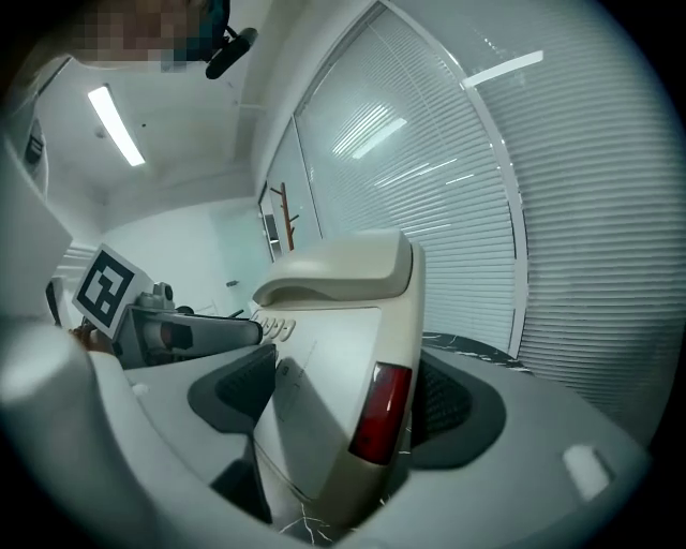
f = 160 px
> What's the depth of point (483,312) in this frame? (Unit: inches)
Roughly 19.4 inches.
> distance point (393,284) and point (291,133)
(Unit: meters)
About 1.848 meters, straight-line.
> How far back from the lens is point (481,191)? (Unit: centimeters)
I'd say 41.1 centimeters.
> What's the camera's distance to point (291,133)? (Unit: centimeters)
It's 124.1 centimeters away.
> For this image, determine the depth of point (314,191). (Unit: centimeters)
I'd say 117.8 centimeters.
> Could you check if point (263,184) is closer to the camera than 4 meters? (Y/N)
Y.
